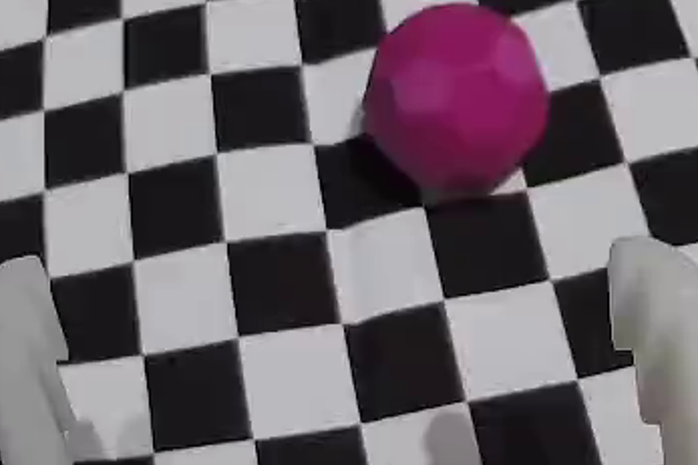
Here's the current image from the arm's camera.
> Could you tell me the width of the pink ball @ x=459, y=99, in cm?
3.3 centimetres
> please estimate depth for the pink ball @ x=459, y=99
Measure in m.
0.191 metres
